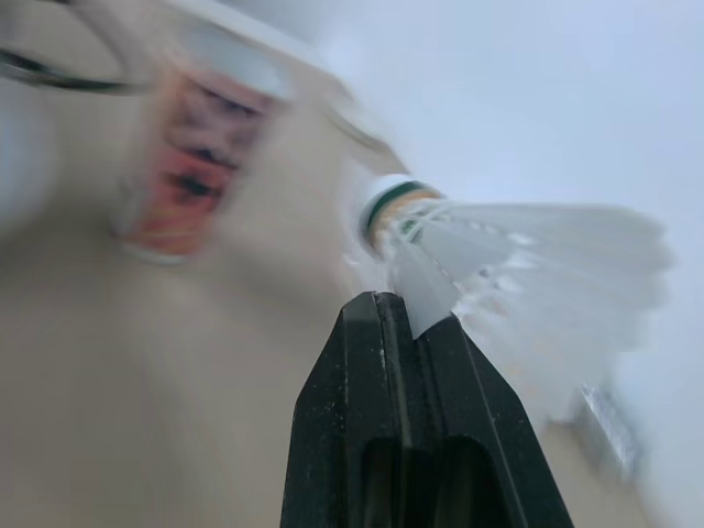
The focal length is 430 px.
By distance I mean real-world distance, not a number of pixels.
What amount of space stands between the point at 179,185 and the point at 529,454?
0.272m

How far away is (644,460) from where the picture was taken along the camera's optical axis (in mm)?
472

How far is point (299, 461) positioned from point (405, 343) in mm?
25

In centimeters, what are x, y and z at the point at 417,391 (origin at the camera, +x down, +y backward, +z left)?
(1.9, -6.3, -1.0)

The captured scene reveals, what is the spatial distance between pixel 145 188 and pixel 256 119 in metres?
0.088

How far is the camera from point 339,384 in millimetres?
65

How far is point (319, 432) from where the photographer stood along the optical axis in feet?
0.194

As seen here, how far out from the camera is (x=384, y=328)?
0.240 ft

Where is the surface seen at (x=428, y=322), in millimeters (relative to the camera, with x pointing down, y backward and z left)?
(10, -74, -13)

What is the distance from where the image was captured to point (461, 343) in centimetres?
6.9

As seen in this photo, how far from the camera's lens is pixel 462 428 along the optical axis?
2.27 inches

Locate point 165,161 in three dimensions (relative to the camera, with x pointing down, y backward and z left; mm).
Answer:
(-65, -267, 117)

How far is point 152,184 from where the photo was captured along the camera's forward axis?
0.911ft

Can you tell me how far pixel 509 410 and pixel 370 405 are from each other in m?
0.021

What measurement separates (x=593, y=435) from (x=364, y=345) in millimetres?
513

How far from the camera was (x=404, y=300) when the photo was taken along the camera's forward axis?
0.268ft

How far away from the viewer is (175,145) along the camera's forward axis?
261mm
